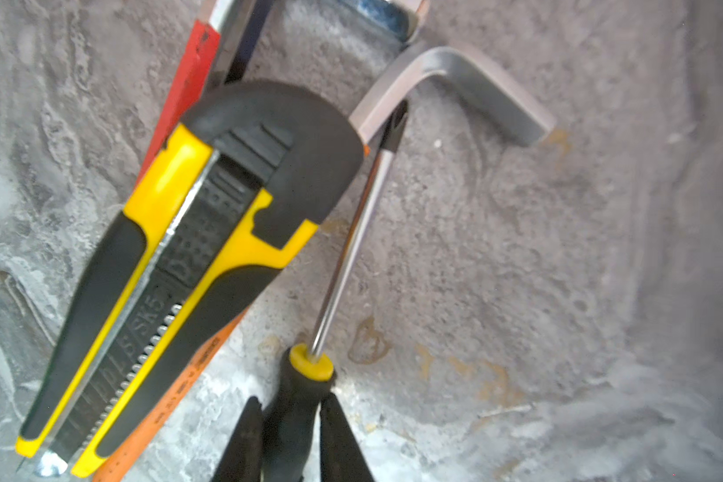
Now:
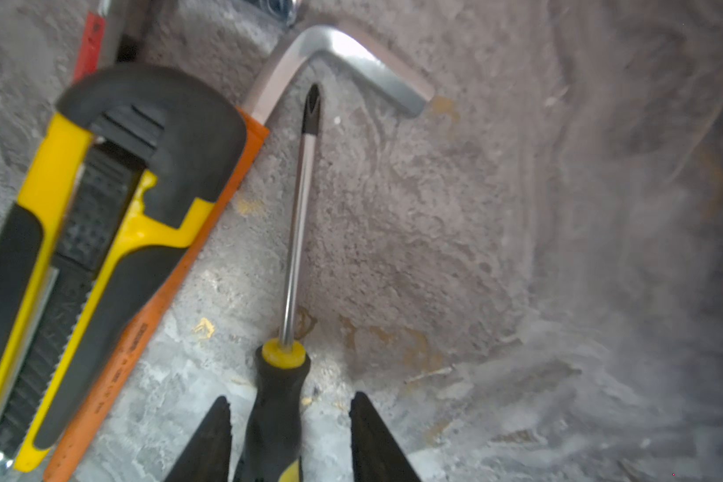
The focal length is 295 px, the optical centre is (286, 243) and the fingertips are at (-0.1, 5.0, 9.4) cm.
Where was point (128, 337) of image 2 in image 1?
[200, 350]
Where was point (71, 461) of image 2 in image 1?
[123, 468]
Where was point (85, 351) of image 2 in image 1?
[165, 365]
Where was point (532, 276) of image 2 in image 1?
[632, 319]
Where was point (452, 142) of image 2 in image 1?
[560, 174]
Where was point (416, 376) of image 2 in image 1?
[491, 411]
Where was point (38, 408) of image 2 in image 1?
[105, 416]
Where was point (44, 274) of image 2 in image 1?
[137, 285]
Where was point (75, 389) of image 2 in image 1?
[148, 401]
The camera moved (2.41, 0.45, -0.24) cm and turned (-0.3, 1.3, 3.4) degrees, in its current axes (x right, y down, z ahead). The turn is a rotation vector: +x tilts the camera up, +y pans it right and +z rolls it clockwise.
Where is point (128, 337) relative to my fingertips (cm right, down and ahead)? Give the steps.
Same point in image 1: (200, 350)
Lens distortion: small
Without the rotation = (200, 350) rotated by (0.3, -1.3, -3.4) degrees = (199, 354)
Parallax in x = 199 − 128 = 71 px
Pixels from centre = 199 − 286 = -87 px
Depth = (focal length × move right − pixels from centre × move ahead) / parallax = (295 × 2.41 − (-87) × (-0.24)) / 71 = (710.95 − 20.88) / 71 = 690.07 / 71 = 9.7 cm
Right of the camera ≈ -5.2 cm
Down from the camera ≈ 2.9 cm
From the fingertips = (right, down, depth) − fingertips = (-5.2, 2.9, 9.7) − (-0.1, 5.0, 9.4) = (-5.1, -2.1, 0.3) cm
Between the fingers? no
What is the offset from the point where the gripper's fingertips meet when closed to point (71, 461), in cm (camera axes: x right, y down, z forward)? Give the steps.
Same point in image 1: (123, 468)
Lens distortion: small
Without the rotation = (123, 468) rotated by (0.3, -1.3, -3.4) degrees = (129, 478)
Parallax in x = 129 − 71 = 58 px
Pixels from centre = 129 − 286 = -157 px
Depth = (focal length × move right − pixels from centre × move ahead) / parallax = (295 × 2.41 − (-157) × (-0.24)) / 58 = (710.95 − 37.68) / 58 = 673.27 / 58 = 11.6 cm
Right of the camera ≈ -8.4 cm
Down from the camera ≈ 8.1 cm
From the fingertips = (right, down, depth) − fingertips = (-8.4, 8.1, 11.6) − (-0.1, 5.0, 9.4) = (-8.3, 3.1, 2.2) cm
Between the fingers? no
